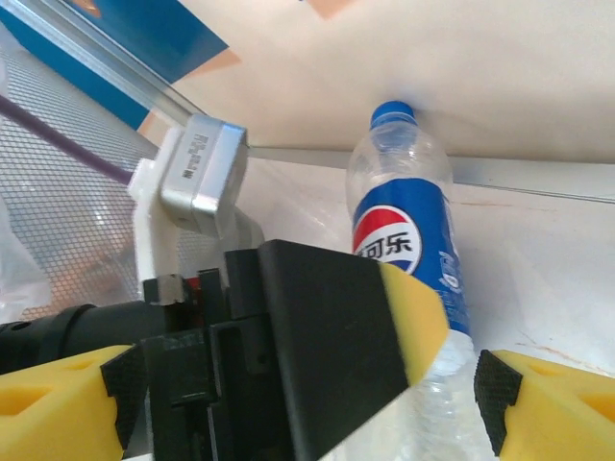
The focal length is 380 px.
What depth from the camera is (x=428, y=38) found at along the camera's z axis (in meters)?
0.183

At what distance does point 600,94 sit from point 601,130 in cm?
2.3

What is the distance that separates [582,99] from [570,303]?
0.294 feet

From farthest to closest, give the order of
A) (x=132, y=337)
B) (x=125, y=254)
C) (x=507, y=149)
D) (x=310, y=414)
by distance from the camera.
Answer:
(x=125, y=254)
(x=507, y=149)
(x=132, y=337)
(x=310, y=414)

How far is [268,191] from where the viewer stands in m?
0.427

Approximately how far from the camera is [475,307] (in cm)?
18.4

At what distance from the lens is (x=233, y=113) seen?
0.490 m

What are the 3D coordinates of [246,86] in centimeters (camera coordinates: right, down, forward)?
(-5.9, -14.4, 37.6)

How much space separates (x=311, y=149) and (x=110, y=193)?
240mm

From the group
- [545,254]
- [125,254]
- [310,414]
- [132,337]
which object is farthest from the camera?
[125,254]

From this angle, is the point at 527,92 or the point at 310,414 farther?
the point at 527,92

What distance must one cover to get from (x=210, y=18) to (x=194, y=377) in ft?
0.917

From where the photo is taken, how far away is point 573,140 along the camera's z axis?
7.45 inches

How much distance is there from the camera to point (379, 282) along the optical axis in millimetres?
111

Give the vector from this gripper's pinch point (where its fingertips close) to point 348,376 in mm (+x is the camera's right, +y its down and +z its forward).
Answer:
(10, 4, 3)

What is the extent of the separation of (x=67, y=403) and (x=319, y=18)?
21.9 cm

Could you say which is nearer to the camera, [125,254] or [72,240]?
[72,240]

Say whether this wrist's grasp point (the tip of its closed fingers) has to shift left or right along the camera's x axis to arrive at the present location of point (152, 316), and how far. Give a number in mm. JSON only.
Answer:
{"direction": "left", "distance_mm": 49}

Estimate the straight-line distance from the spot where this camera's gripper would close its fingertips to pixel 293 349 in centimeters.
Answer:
0.6

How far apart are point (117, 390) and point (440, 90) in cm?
21.1

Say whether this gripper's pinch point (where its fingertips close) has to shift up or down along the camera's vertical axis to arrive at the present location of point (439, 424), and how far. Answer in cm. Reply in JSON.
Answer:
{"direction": "down", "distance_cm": 5.3}

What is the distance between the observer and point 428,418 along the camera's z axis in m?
0.173

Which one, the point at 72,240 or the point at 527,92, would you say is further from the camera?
the point at 72,240

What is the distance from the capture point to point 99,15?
425mm

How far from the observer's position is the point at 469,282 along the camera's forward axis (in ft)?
0.631

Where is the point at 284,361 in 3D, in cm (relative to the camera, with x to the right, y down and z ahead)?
(-0.5, 3.3, 9.4)

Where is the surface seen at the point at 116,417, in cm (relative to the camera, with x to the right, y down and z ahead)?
(-4.1, 4.1, 8.2)
